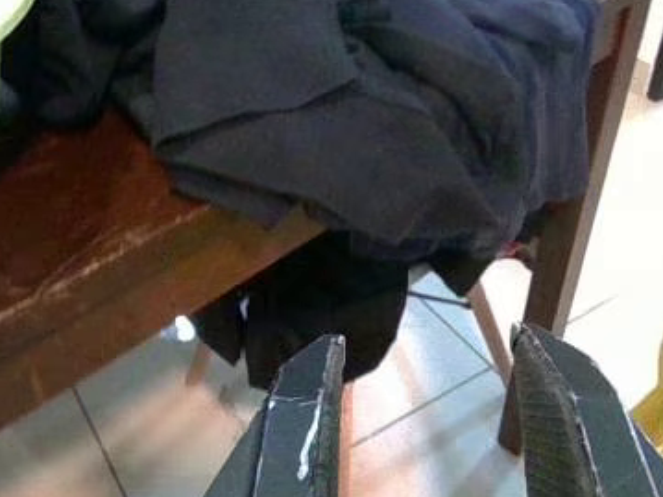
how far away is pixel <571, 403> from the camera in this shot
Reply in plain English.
Pixel <571, 403> lies at roughly 8.7 centimetres from the camera.
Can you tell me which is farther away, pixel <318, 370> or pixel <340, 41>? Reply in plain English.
Between pixel <318, 370> and pixel <340, 41>, the object deeper in the scene is pixel <340, 41>.
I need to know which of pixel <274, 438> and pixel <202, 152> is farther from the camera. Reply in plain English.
Given pixel <274, 438> and pixel <202, 152>, the farther one from the lens is pixel <202, 152>.
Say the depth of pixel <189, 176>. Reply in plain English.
Pixel <189, 176> appears at a camera distance of 35.9 centimetres.
